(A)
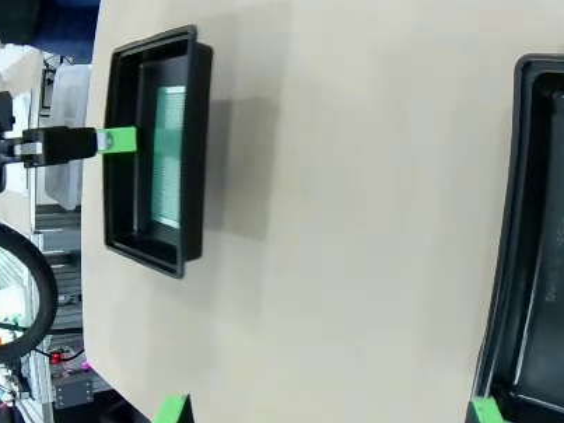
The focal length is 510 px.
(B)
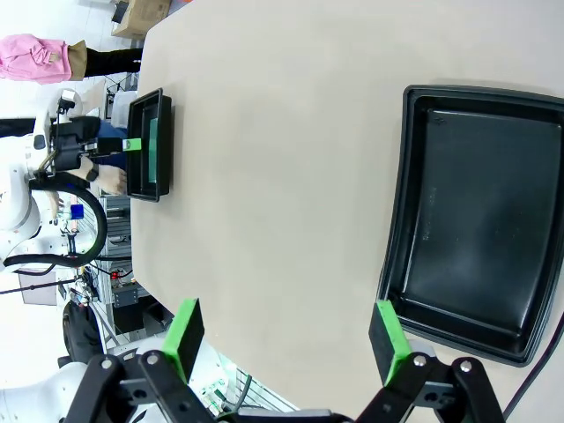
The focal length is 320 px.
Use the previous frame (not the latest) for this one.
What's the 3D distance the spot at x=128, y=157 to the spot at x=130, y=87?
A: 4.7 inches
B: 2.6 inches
B
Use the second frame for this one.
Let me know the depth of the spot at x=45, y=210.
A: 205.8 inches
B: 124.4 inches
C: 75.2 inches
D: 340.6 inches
C
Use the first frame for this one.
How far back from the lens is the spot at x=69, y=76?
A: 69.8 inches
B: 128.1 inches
A
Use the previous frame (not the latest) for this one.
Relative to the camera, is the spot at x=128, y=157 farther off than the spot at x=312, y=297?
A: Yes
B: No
A
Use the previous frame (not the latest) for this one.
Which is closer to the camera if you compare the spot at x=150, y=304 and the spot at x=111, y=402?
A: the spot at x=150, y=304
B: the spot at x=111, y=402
A
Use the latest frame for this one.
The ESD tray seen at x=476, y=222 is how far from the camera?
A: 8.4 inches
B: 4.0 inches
A
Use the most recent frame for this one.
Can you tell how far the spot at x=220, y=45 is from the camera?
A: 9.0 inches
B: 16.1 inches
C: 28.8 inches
B
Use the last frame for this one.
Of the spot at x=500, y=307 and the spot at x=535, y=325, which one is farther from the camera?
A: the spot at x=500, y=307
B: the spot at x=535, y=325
A
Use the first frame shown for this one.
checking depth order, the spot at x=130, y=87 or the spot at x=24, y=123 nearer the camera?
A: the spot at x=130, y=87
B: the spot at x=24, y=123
A
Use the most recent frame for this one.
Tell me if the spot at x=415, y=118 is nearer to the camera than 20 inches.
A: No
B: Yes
B
